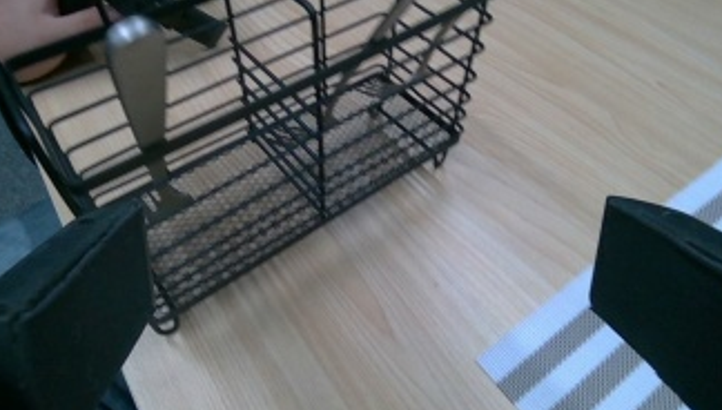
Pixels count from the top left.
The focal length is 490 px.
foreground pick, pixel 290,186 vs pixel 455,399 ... pixel 455,399
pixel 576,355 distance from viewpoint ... 0.251 metres
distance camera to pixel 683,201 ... 0.311 metres
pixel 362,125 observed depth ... 0.339 metres
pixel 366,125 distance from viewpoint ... 0.339 metres
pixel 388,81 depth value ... 0.336 metres
